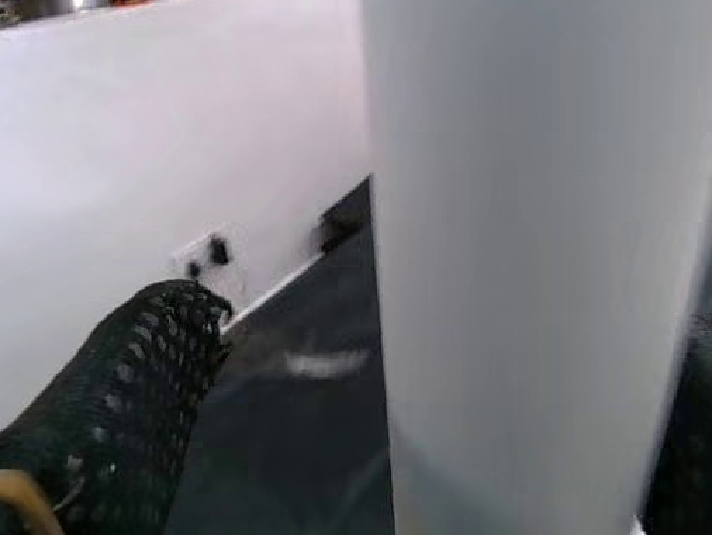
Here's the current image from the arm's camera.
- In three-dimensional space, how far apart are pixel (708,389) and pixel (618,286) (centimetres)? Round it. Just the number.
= 3
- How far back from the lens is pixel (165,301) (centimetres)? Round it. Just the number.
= 9
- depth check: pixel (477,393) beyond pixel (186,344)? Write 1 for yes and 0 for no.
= 0
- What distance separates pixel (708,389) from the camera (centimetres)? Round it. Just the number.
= 7
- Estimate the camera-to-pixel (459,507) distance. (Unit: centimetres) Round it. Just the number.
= 7
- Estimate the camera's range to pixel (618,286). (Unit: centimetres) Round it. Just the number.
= 5
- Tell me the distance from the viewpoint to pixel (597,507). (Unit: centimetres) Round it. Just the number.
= 6
